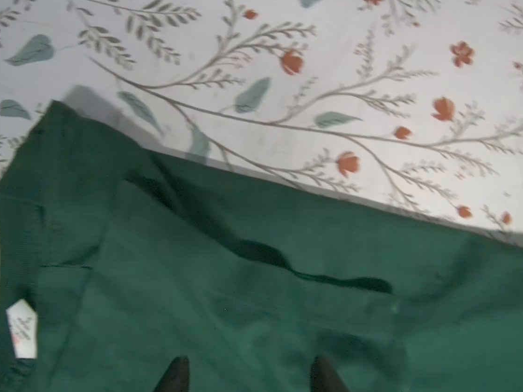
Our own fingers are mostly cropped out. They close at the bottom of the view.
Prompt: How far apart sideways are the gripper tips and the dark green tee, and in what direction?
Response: Right 164 millimetres.

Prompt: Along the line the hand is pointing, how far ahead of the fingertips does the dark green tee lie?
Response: 62 millimetres.

